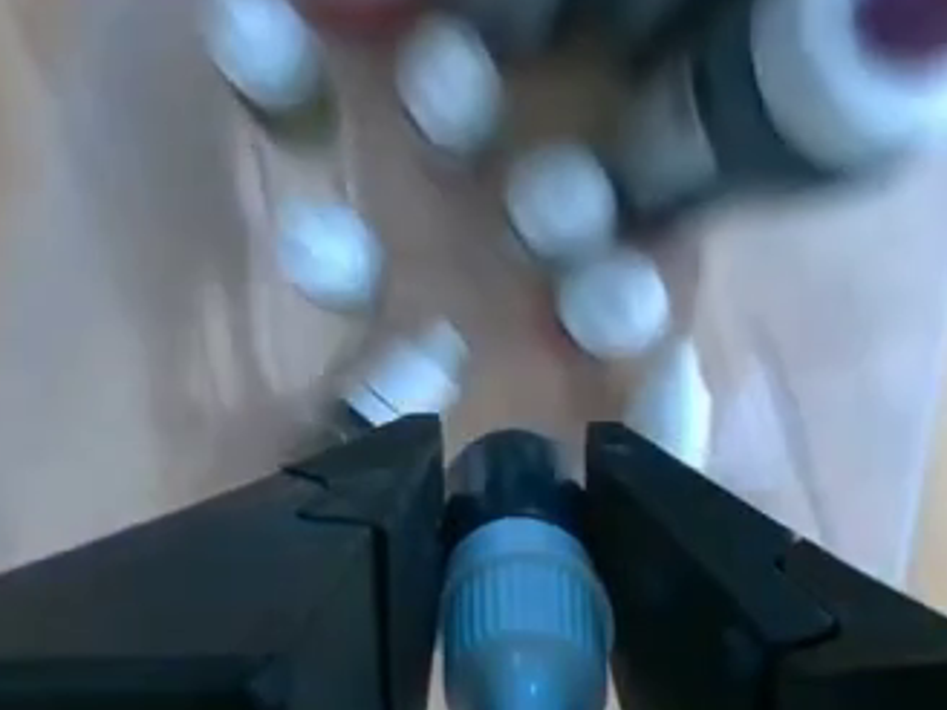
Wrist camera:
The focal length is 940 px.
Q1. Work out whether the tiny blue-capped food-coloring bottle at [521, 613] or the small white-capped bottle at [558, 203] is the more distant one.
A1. The small white-capped bottle is farther.

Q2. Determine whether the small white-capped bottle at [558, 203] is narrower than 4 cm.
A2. Yes

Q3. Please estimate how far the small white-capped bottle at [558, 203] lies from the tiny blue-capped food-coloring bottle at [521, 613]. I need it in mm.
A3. Straight line: 98 mm.

